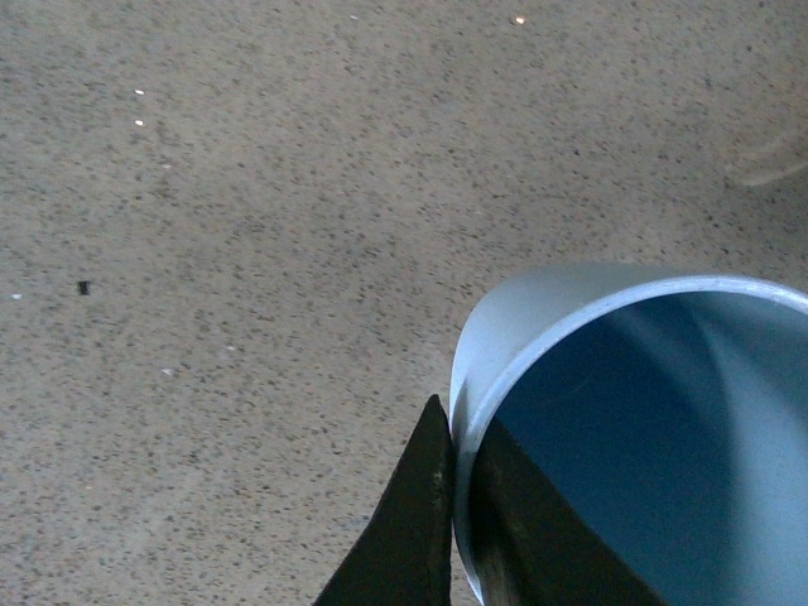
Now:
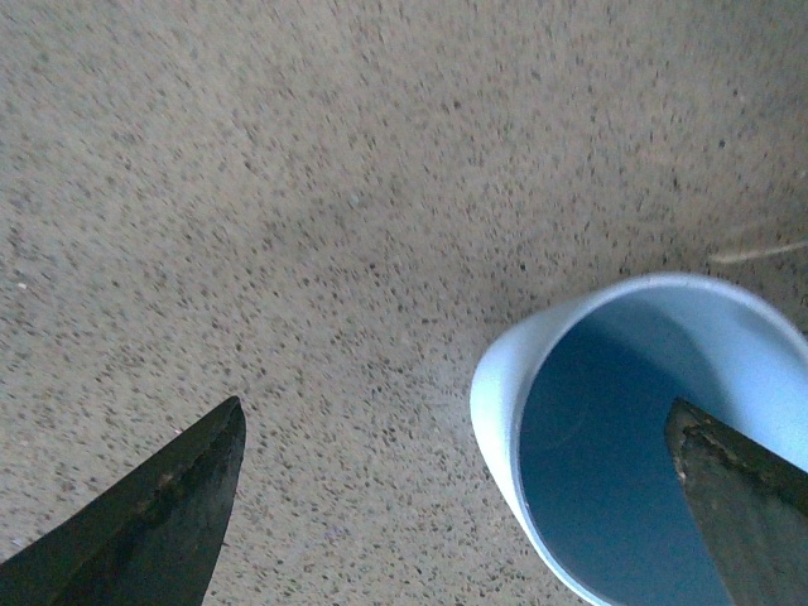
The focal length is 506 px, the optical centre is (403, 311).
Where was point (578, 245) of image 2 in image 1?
[623, 134]
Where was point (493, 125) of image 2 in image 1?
[550, 35]
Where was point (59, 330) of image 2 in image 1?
[198, 202]
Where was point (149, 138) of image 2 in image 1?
[267, 47]
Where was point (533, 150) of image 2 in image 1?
[584, 55]
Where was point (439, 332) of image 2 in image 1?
[507, 204]
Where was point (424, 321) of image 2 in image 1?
[495, 195]
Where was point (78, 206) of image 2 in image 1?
[211, 103]
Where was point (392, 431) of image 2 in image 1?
[469, 284]
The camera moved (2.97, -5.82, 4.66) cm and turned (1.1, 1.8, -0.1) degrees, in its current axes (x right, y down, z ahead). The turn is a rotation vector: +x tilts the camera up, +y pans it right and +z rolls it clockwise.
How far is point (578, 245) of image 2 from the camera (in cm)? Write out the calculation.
Match in image 1: (623, 134)
Lens distortion: small
With the camera's turn undone = (623, 134) rotated by (-1.1, -1.8, 0.1) degrees = (603, 147)
Shift in y = 147 - 245 = -98 px
Pixels from centre = 147 - 311 = -164 px
Depth = (focal length · move down - pixels from centre · move ahead) / shift = (506 · (-5.82) - (-164) · 4.66) / (-98) = (-2944.92 - (-764.24)) / (-98) = -2180.68 / (-98) = 22.3 cm
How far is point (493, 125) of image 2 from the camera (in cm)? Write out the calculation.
Match in image 1: (550, 35)
Lens distortion: small
With the camera's turn undone = (550, 35) rotated by (-1.1, -1.8, 0.1) degrees = (532, 50)
Shift in y = 50 - 125 = -75 px
Pixels from centre = 50 - 311 = -261 px
Depth = (focal length · move down - pixels from centre · move ahead) / shift = (506 · (-5.82) - (-261) · 4.66) / (-75) = (-2944.92 - (-1216.26)) / (-75) = -1728.66 / (-75) = 23.0 cm
